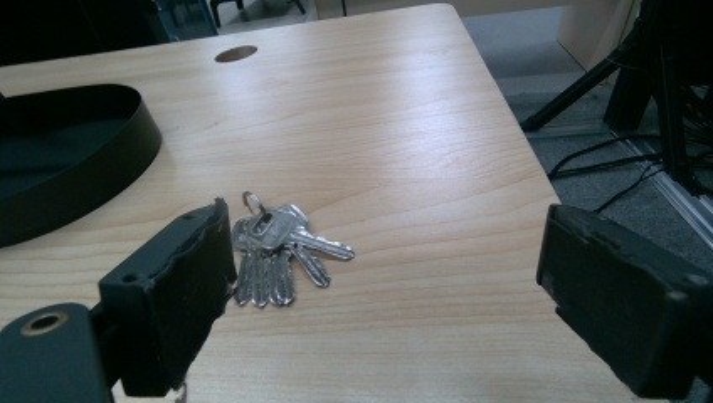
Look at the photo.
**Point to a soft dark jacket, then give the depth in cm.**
soft dark jacket not found

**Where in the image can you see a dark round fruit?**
not in the image

**Where in the image can you see any keys?**
278,252

**What's the camera's distance to the spot at 688,242?**
84.2 cm

